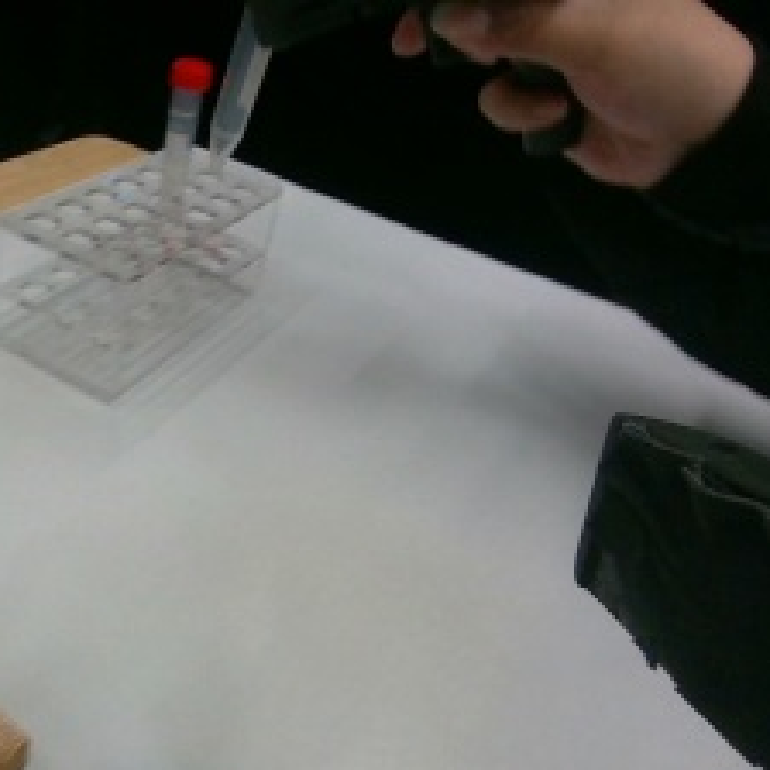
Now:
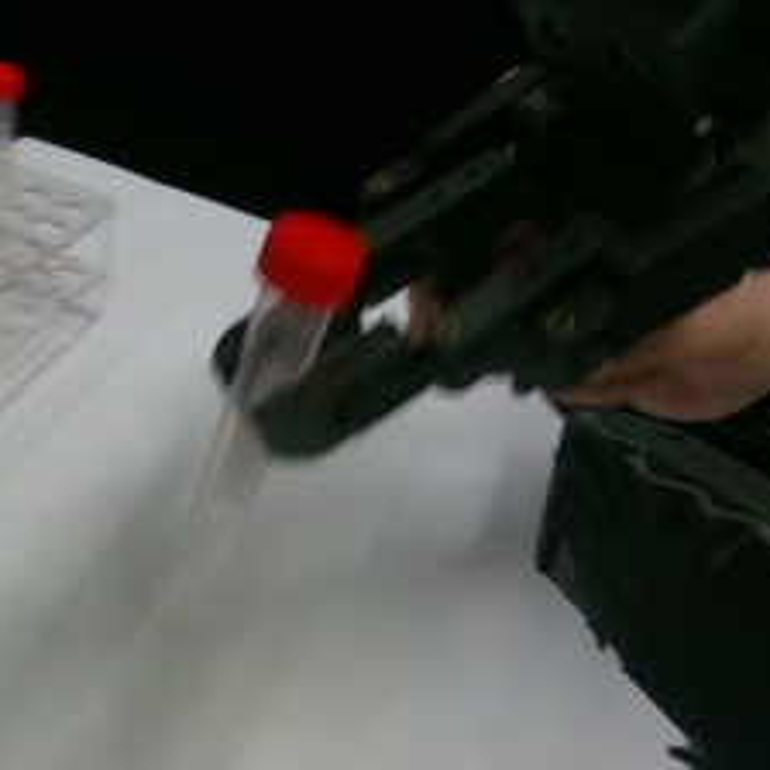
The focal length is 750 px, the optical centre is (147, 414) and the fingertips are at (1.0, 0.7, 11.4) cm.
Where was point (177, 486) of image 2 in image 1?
[322, 437]
